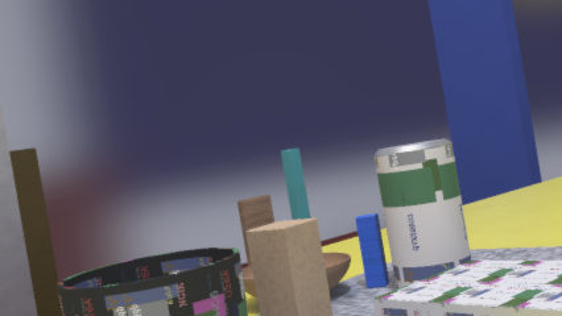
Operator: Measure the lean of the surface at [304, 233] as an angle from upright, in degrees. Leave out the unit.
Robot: 0
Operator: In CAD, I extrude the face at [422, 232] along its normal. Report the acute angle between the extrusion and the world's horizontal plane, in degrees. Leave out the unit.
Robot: 0
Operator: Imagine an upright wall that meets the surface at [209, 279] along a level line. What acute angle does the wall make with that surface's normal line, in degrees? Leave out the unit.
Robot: 90
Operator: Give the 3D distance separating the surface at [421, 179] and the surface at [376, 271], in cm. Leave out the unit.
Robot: 10.9
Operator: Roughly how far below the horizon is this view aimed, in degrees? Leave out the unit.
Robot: 1
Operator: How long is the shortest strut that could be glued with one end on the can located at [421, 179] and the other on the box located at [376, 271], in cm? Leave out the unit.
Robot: 1.4
